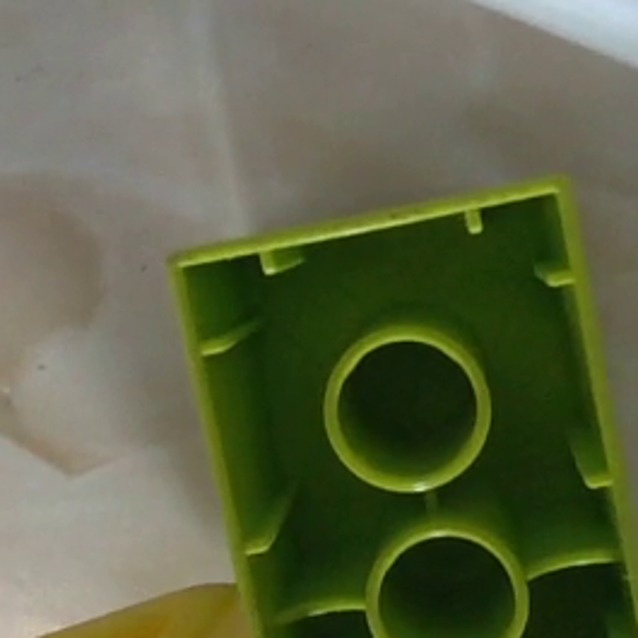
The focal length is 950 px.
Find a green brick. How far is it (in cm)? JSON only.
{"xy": [396, 362], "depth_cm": 9.2}
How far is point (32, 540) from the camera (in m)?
0.097
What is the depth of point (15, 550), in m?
0.098
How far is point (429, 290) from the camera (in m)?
0.092
